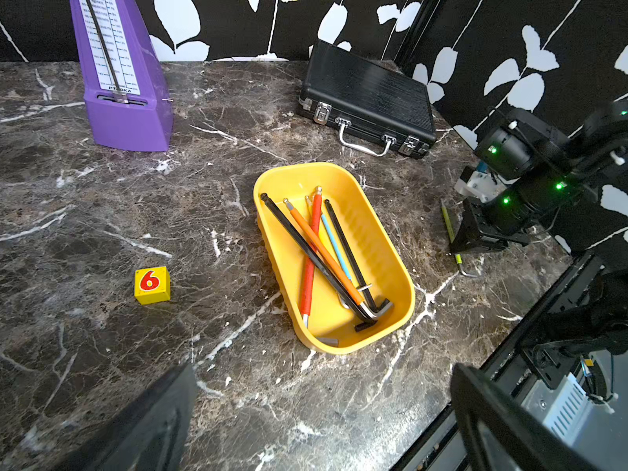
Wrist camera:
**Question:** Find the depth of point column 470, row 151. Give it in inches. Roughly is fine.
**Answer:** 26

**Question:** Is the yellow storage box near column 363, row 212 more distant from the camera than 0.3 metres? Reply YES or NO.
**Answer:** YES

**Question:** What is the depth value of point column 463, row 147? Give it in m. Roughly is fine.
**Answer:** 0.67

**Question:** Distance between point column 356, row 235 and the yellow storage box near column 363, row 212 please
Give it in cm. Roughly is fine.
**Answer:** 4

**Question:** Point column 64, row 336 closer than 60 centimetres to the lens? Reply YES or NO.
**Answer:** YES

